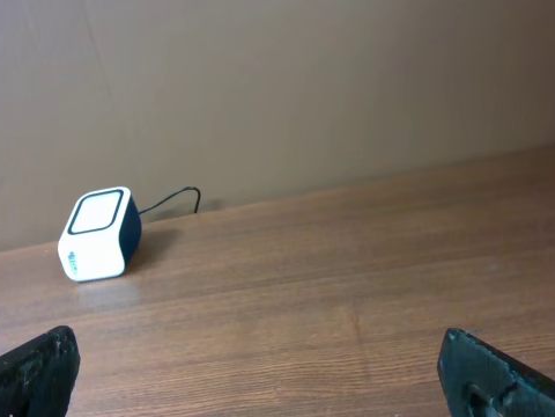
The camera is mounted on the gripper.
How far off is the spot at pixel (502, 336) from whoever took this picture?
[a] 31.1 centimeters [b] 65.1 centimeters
a
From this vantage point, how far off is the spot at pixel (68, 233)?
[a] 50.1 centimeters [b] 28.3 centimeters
a
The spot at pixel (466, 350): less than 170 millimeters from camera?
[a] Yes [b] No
a
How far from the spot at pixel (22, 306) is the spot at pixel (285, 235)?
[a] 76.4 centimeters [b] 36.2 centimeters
b
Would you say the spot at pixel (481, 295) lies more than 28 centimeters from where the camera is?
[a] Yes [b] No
a
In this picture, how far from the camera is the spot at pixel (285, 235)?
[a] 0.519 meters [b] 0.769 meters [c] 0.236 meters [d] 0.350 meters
a
